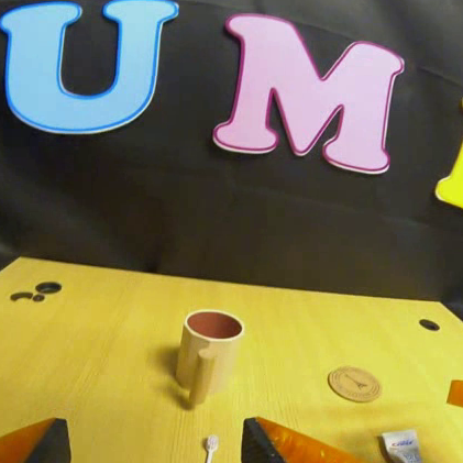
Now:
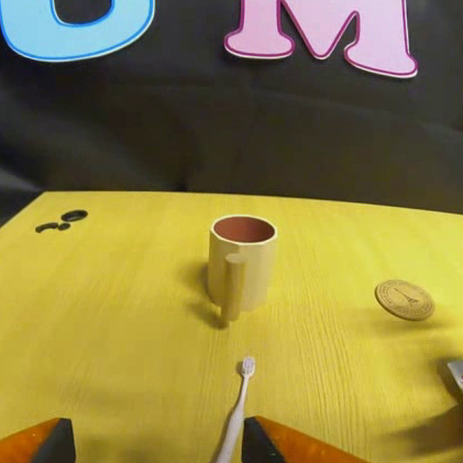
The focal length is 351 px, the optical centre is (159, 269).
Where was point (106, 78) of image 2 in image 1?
[96, 156]
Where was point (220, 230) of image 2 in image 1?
[193, 325]
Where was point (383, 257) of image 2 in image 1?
[336, 345]
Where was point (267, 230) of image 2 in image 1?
[235, 327]
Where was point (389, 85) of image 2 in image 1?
[360, 181]
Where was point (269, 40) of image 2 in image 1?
[256, 133]
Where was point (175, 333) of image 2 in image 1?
[146, 410]
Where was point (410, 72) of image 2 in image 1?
[381, 167]
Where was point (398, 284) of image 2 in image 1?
[349, 370]
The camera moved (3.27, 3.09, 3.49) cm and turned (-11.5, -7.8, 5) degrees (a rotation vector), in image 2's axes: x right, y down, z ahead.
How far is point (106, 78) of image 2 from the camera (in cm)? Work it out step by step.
Match in image 1: (96, 156)
Lens distortion: too large to triangulate
Depth by eye: about 52.5 cm
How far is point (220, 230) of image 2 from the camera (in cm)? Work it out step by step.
Match in image 1: (193, 325)
Lens distortion: too large to triangulate
Depth by eye: about 41.1 cm
